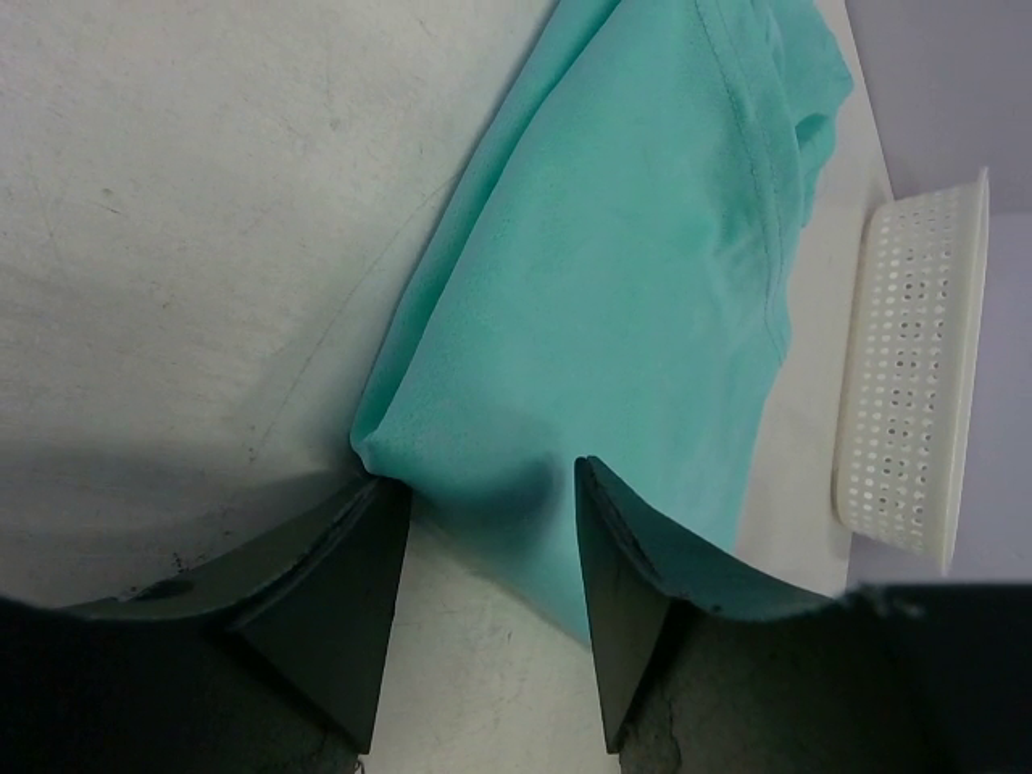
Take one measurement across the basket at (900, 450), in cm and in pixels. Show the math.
Actual span ≈ 30.1 cm
Opposite edges: (890, 542), (931, 193)
Span in pixels = √((931 - 890)² + (542 - 193)²) = 351 px
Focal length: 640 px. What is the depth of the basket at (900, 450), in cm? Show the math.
Distance = focal length × actual span / span in pixels = 640 × 30.1 / 351 = 54.9 cm
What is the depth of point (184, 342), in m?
0.111
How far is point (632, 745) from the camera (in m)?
0.083
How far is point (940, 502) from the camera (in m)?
0.486
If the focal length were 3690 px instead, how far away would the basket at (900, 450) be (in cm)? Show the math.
Distance = focal length × actual span / span in pixels = 3690 × 30.1 / 351 = 316.4 cm
